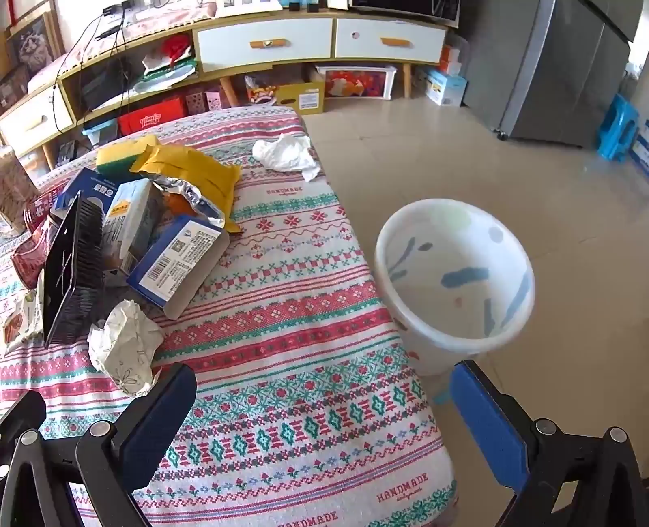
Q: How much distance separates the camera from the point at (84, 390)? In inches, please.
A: Approx. 7.7 in
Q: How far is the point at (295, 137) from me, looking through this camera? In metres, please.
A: Approx. 0.333 m
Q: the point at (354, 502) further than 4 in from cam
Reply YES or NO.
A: YES
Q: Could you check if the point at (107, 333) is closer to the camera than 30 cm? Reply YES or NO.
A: YES
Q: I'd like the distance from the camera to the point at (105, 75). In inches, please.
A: Approx. 27.9 in
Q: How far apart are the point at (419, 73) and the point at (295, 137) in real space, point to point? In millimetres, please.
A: Approx. 1278 mm
